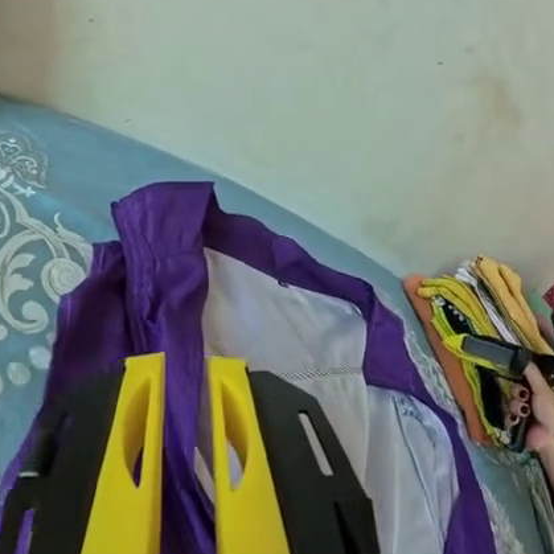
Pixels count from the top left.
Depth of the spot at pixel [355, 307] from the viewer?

Depth: 26.0in.

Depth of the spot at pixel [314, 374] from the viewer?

Depth: 19.0in.

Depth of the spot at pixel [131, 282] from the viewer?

Depth: 13.3in.

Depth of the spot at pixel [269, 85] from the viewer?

Depth: 26.8in.

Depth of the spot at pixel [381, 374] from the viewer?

Depth: 22.7in.

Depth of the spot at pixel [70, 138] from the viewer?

Depth: 20.5in.

